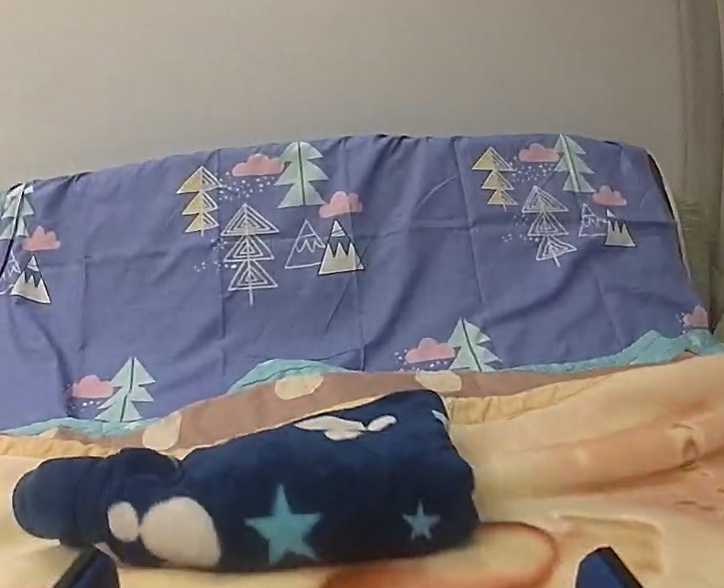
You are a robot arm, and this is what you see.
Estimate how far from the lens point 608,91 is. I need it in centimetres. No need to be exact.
around 133 centimetres
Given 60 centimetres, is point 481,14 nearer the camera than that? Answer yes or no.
no
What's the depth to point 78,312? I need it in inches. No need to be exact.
around 38 inches
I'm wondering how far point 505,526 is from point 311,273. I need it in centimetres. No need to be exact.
around 70 centimetres
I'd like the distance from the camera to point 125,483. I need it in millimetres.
around 376 millimetres
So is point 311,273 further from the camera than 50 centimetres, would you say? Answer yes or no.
yes
